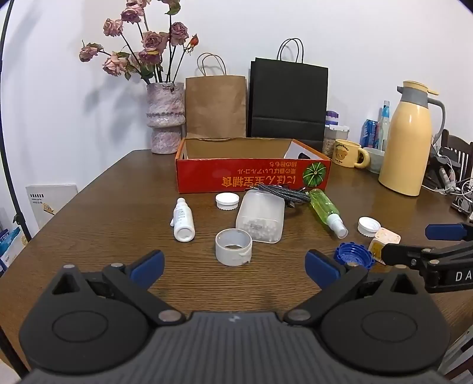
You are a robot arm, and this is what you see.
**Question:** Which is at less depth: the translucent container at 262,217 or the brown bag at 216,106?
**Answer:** The translucent container is nearer.

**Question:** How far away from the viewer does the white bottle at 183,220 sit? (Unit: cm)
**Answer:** Around 28.9cm.

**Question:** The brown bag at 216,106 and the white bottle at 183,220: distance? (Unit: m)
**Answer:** They're about 0.518m apart.

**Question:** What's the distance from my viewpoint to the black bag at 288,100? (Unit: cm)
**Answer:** The black bag at 288,100 sits about 64.6cm away.

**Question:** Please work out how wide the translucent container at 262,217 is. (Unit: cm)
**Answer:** I'd say 6.2cm.

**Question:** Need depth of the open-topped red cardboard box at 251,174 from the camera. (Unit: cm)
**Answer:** About 43.0cm.

